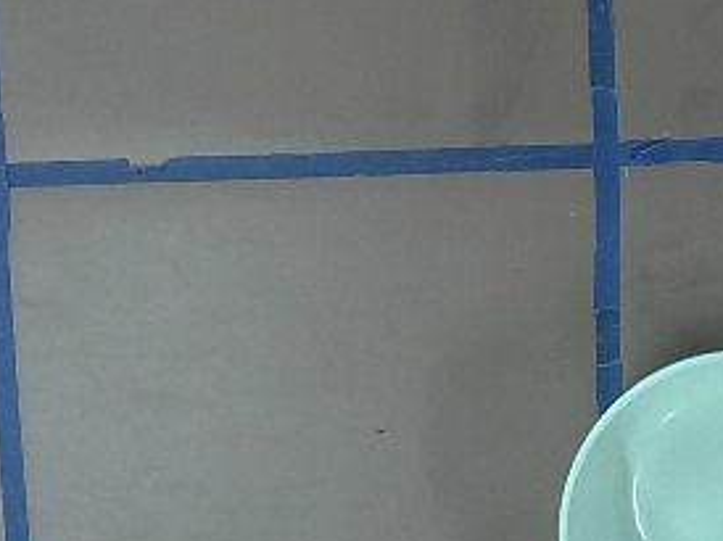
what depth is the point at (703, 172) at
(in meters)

0.469

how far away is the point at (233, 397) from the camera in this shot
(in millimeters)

507

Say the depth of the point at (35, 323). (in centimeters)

51.4

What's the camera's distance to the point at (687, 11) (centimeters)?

46.1

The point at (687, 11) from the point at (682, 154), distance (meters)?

0.056

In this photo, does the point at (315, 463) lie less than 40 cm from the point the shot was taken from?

no

